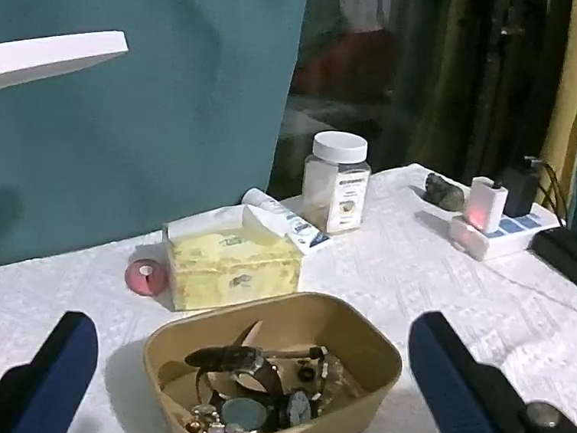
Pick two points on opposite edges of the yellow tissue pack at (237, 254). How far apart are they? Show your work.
Physical span ≈ 12.1 cm
Edges: (169, 267), (294, 244)
Span in the image = √((294 − 169)² + (267 − 244)²) = 127 px
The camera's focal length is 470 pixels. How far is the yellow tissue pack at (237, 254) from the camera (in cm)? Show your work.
Depth = focal length × physical span ÷ span in the image = 470 × 12.1 ÷ 127 = 44.8 cm
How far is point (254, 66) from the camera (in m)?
0.475
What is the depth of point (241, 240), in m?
0.442
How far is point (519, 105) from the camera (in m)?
1.083
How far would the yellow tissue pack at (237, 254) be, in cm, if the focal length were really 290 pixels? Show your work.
Depth = focal length × physical span ÷ span in the image = 290 × 12.1 ÷ 127 = 27.6 cm
